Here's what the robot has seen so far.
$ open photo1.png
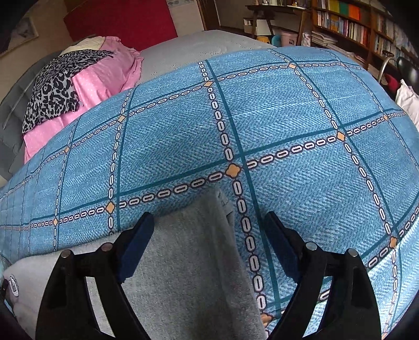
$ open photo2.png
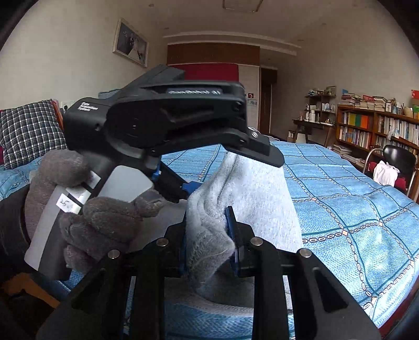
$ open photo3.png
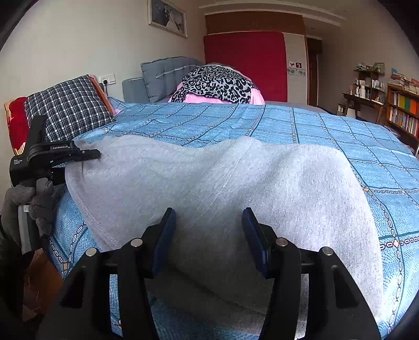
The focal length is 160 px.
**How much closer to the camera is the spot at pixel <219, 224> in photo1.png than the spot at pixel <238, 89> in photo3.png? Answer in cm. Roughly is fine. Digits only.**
91

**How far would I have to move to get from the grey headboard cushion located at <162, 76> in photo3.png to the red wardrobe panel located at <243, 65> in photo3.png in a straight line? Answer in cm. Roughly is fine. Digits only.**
239

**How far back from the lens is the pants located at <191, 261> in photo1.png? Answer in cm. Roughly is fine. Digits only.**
10

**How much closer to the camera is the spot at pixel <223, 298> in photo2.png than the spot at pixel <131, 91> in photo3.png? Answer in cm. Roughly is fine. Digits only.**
115

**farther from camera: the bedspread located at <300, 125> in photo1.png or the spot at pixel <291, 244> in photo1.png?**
bedspread located at <300, 125> in photo1.png

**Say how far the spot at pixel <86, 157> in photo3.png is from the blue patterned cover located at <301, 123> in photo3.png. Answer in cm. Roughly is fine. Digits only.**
65

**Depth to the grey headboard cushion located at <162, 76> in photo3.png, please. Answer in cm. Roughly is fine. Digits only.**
137

